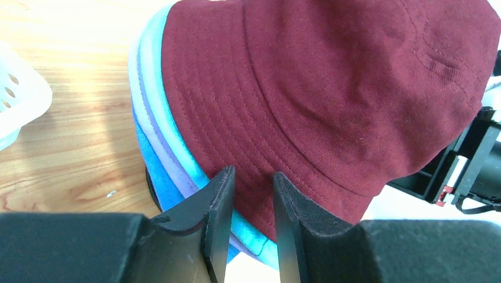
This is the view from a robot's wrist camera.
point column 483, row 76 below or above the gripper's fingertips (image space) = above
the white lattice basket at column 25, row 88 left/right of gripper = left
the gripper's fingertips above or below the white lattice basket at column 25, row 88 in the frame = below
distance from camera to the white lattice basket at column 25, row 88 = 6 inches
